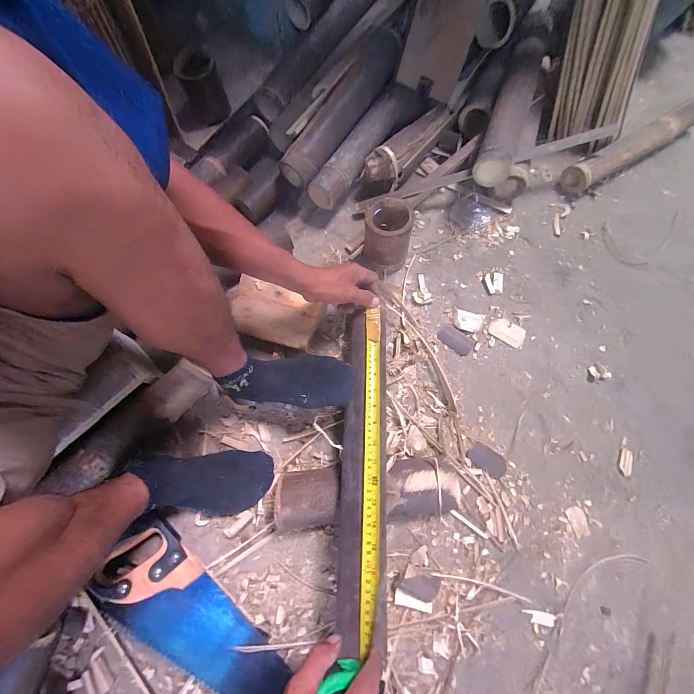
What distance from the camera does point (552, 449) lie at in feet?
1.709

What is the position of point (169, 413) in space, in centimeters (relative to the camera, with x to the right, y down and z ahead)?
(-29.7, 11.1, 50.1)

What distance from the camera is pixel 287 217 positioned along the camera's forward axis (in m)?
0.645

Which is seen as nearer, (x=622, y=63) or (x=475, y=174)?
(x=475, y=174)

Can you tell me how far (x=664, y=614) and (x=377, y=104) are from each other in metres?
1.011

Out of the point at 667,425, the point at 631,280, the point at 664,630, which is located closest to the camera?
the point at 664,630

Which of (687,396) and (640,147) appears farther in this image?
(640,147)

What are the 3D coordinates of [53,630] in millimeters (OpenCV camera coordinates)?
(-421, 406, 430)

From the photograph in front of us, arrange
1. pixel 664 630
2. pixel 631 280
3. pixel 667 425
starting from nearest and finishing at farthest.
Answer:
pixel 664 630 → pixel 667 425 → pixel 631 280

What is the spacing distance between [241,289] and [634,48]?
0.961 metres

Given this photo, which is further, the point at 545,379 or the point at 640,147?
the point at 640,147

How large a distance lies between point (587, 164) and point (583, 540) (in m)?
0.727

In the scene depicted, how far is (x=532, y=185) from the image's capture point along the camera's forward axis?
686 millimetres

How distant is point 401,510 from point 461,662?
0.233 meters

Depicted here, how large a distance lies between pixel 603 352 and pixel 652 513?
0.272m

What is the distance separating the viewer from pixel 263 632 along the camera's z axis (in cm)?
45.2

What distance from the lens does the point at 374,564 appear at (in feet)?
1.232

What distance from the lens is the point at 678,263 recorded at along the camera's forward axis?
0.613 m

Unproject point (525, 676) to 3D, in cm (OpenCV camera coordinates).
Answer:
(25.8, 47.7, 43.4)

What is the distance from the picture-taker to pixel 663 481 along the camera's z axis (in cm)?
50.1

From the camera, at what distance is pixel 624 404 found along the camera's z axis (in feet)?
1.771

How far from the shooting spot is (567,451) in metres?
0.518

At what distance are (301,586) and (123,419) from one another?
1.275ft
